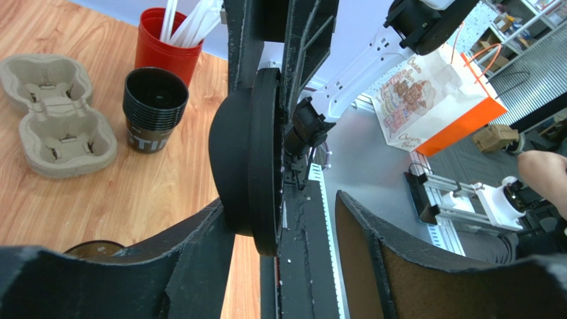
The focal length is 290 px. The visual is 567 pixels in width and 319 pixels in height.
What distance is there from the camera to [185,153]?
0.556 m

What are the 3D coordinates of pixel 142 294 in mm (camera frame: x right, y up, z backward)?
(-27, -24, -53)

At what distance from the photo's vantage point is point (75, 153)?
0.437 metres

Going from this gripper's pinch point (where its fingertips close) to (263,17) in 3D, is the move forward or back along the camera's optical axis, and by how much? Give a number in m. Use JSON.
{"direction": "forward", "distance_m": 0.033}

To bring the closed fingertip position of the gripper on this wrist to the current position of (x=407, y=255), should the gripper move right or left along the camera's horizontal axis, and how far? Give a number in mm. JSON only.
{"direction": "right", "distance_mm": 30}

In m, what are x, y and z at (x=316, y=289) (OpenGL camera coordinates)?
(0.054, -0.236, -0.531)

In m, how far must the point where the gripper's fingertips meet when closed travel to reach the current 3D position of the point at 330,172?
0.581

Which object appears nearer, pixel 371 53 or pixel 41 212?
pixel 41 212

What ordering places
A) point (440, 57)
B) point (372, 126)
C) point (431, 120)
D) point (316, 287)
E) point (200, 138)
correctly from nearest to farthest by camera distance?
point (316, 287), point (200, 138), point (440, 57), point (431, 120), point (372, 126)

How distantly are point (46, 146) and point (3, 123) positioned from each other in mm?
93

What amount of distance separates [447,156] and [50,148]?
313.3 centimetres

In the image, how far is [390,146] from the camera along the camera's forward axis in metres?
0.920

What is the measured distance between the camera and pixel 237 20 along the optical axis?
0.146 metres

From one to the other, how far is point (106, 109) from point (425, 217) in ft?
2.660

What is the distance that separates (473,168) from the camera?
9.882ft

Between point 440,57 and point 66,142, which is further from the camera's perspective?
point 440,57

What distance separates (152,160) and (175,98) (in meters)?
0.125

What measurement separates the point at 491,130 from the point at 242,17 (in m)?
4.147

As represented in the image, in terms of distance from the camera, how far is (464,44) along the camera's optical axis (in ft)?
2.898

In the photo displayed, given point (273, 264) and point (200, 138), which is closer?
point (273, 264)

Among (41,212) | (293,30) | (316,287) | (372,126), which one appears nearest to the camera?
(293,30)

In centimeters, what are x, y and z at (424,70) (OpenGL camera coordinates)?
(39.6, 26.5, -82.6)

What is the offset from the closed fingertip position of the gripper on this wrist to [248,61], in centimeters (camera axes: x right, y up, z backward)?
(-2.0, 7.4, -0.8)

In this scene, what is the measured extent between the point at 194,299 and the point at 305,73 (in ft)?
0.472

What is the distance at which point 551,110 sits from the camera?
12.012 feet

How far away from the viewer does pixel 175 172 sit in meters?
0.525

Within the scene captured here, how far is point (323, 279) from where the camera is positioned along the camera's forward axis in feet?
1.798
